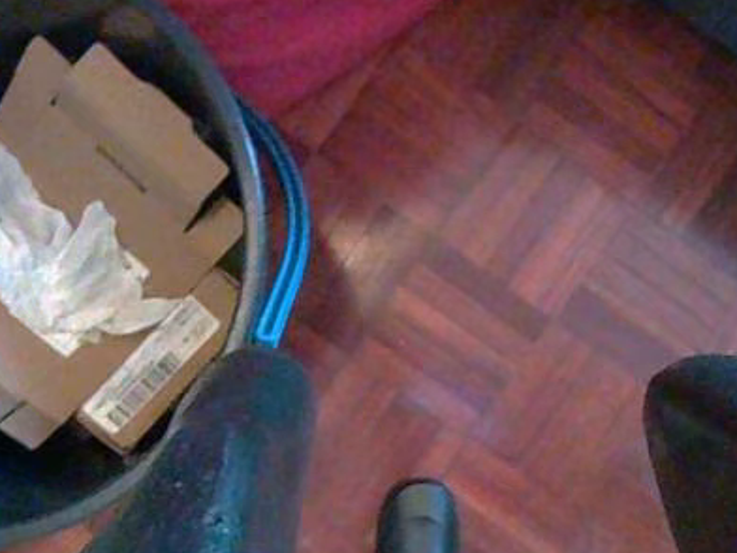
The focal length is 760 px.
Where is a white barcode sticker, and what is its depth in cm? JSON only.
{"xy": [190, 324], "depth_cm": 46.1}
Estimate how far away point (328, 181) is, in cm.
63.0
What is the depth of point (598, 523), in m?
0.64
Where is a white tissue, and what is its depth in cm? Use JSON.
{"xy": [70, 283], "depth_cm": 47.0}
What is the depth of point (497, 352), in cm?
64.1
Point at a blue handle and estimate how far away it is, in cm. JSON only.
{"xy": [286, 283], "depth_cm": 37.0}
